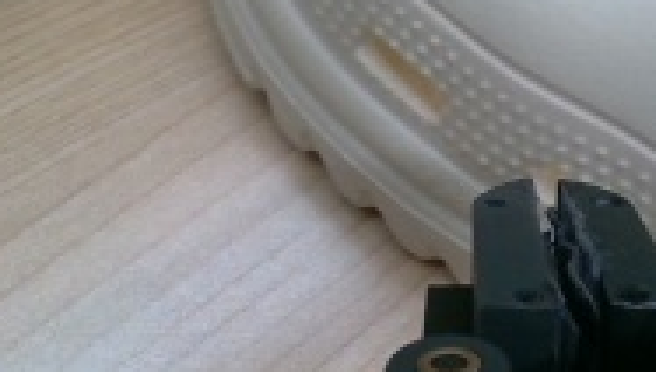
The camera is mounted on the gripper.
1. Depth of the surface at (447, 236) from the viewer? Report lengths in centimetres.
12.6 centimetres
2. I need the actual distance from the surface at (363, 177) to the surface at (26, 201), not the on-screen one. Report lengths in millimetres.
60 millimetres
